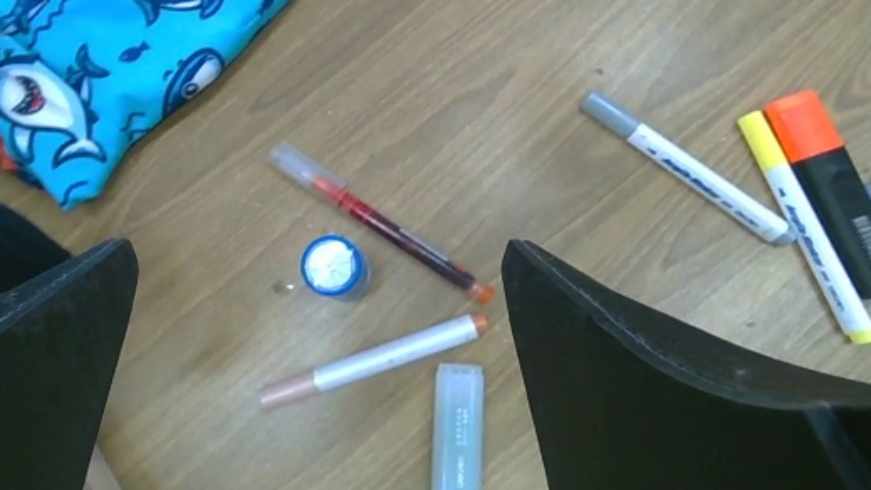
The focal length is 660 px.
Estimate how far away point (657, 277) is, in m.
0.336
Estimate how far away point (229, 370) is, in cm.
35.2
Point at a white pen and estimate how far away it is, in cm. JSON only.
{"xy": [375, 359], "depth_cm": 33.7}
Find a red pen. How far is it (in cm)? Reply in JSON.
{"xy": [378, 220], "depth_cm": 35.2}
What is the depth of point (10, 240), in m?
0.247
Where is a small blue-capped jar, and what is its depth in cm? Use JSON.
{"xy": [333, 267], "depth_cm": 29.8}
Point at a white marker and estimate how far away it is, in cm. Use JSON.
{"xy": [680, 166], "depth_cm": 33.9}
